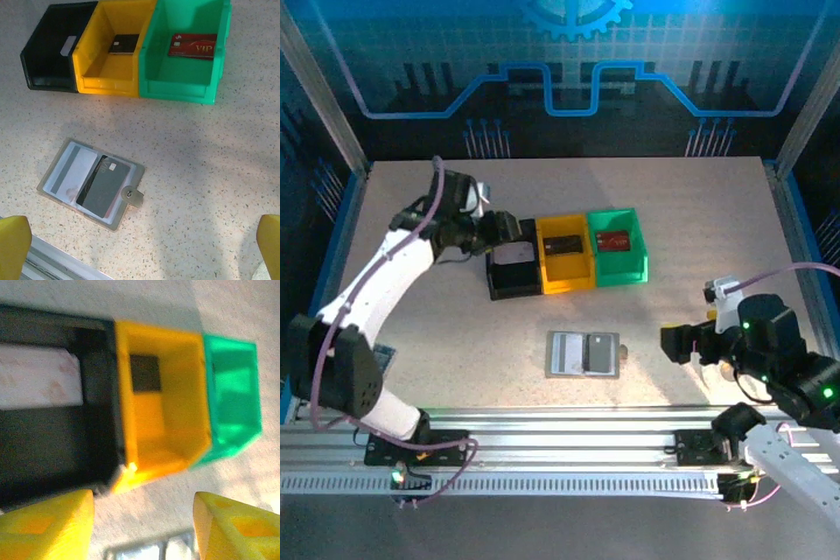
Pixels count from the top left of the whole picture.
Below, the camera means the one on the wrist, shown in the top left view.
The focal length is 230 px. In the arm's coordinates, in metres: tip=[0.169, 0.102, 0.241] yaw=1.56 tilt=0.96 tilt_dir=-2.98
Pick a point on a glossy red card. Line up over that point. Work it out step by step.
Glossy red card: pixel (193, 45)
Going straight down, the gripper lands at: (185, 249)
Error right in the picture ≈ 0.045 m
Error up in the picture ≈ 0.342 m
Picture right, in the arm's axes = (cos(yaw), sin(yaw)) = (cos(1.56), sin(1.56)) = (0.011, 1.000)
Picture up, in the arm's axes = (-sin(yaw), cos(yaw)) = (-1.000, 0.011)
Move = error right × picture right + error up × picture up = 0.045 × (0.011, 1.000) + 0.342 × (-1.000, 0.011) = (-0.342, 0.049) m
New position = tip + move = (0.169, 0.102) + (-0.342, 0.049) = (-0.173, 0.151) m
Length of the move = √((-0.342)² + 0.049²) = 0.345 m
Lined up before moving (within 0.02 m)? 0.345 ≥ 0.02, so no
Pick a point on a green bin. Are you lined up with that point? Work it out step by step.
Green bin: pixel (176, 88)
Going straight down, the gripper lands at: (185, 249)
Error right in the picture ≈ 0.011 m (measured parallel to the ground, though from here the point appears left of the landing spot)
Error up in the picture ≈ 0.222 m
Picture right, in the arm's axes = (cos(yaw), sin(yaw)) = (cos(1.56), sin(1.56)) = (0.011, 1.000)
Picture up, in the arm's axes = (-sin(yaw), cos(yaw)) = (-1.000, 0.011)
Move = error right × picture right + error up × picture up = 0.011 × (0.011, 1.000) + 0.222 × (-1.000, 0.011) = (-0.222, 0.013) m
New position = tip + move = (0.169, 0.102) + (-0.222, 0.013) = (-0.053, 0.115) m
Length of the move = √((-0.222)² + 0.013²) = 0.222 m
Lined up (within 0.02 m)? 0.222 ≥ 0.02, so no
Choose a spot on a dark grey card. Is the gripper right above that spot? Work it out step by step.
Dark grey card: pixel (105, 185)
Going straight down, the gripper lands at: (185, 249)
Error right in the picture ≈ -0.112 m
Error up in the picture ≈ 0.089 m
Picture right, in the arm's axes = (cos(yaw), sin(yaw)) = (cos(1.56), sin(1.56)) = (0.011, 1.000)
Picture up, in the arm's axes = (-sin(yaw), cos(yaw)) = (-1.000, 0.011)
Move = error right × picture right + error up × picture up = -0.112 × (0.011, 1.000) + 0.089 × (-1.000, 0.011) = (-0.090, -0.111) m
New position = tip + move = (0.169, 0.102) + (-0.090, -0.111) = (0.079, -0.009) m
Length of the move = √((-0.090)² + (-0.111)²) = 0.143 m
Lined up (within 0.02 m)? 0.143 ≥ 0.02, so no
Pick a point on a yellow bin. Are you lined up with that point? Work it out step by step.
Yellow bin: pixel (104, 81)
Going straight down, the gripper lands at: (185, 249)
Error right in the picture ≈ -0.111 m
Error up in the picture ≈ 0.260 m
Picture right, in the arm's axes = (cos(yaw), sin(yaw)) = (cos(1.56), sin(1.56)) = (0.011, 1.000)
Picture up, in the arm's axes = (-sin(yaw), cos(yaw)) = (-1.000, 0.011)
Move = error right × picture right + error up × picture up = -0.111 × (0.011, 1.000) + 0.260 × (-1.000, 0.011) = (-0.261, -0.108) m
New position = tip + move = (0.169, 0.102) + (-0.261, -0.108) = (-0.092, -0.006) m
Length of the move = √((-0.261)² + (-0.108)²) = 0.282 m
Lined up (within 0.02 m)? 0.282 ≥ 0.02, so no
